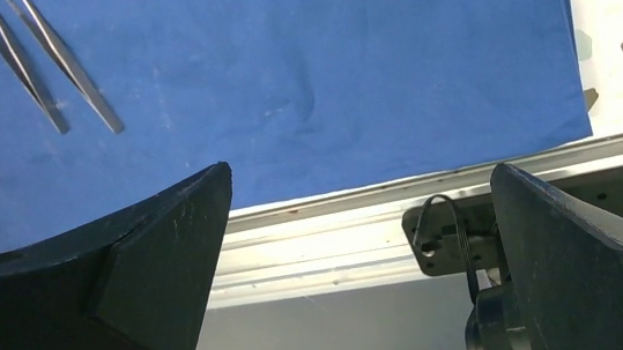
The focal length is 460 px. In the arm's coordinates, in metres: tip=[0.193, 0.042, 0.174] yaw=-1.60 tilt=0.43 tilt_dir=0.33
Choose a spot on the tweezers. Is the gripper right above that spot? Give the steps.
Tweezers: pixel (41, 29)
Going straight down, the gripper lands at: (403, 34)
Error right in the image ≈ -0.257 m
Error up in the image ≈ -0.005 m
Image right, in the arm's axes = (cos(yaw), sin(yaw)) = (cos(-1.60), sin(-1.60)) = (-0.029, -1.000)
Image up, in the arm's axes = (-sin(yaw), cos(yaw)) = (1.000, -0.029)
Move = error right × image right + error up × image up = -0.257 × (-0.029, -1.000) + (-0.005) × (1.000, -0.029) = (0.002, 0.257) m
New position = tip + move = (0.193, 0.042) + (0.002, 0.257) = (0.195, 0.299) m
Distance to move = √(0.002² + 0.257²) = 0.257 m
Lined up (within 0.02 m)? 0.257 ≥ 0.02, so no
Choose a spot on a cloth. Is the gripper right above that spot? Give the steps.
Cloth: pixel (318, 14)
Going straight down, the gripper lands at: (403, 34)
Error right in the image ≈ -0.054 m
Error up in the image ≈ 0.010 m
Image right, in the arm's axes = (cos(yaw), sin(yaw)) = (cos(-1.60), sin(-1.60)) = (-0.029, -1.000)
Image up, in the arm's axes = (-sin(yaw), cos(yaw)) = (1.000, -0.029)
Move = error right × image right + error up × image up = -0.054 × (-0.029, -1.000) + 0.010 × (1.000, -0.029) = (0.012, 0.054) m
New position = tip + move = (0.193, 0.042) + (0.012, 0.054) = (0.205, 0.096) m
Distance to move = √(0.012² + 0.054²) = 0.055 m
Lined up (within 0.02 m)? 0.055 ≥ 0.02, so no
